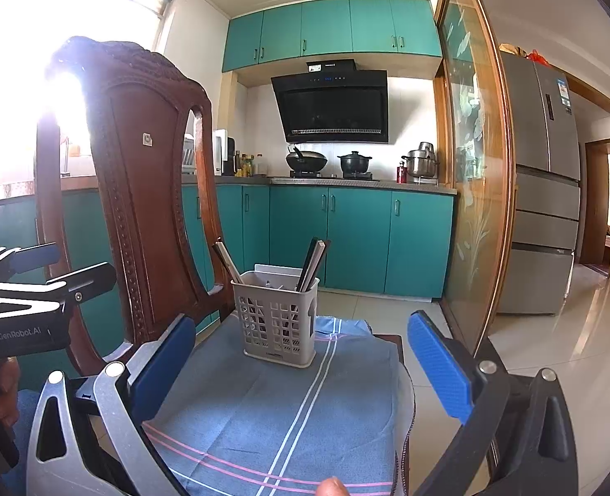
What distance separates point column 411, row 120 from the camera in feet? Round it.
6 ft.

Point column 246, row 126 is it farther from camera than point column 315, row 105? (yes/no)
Yes.

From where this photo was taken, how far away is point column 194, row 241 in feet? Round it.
4 ft.

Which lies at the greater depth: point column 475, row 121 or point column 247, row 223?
Point column 247, row 223.

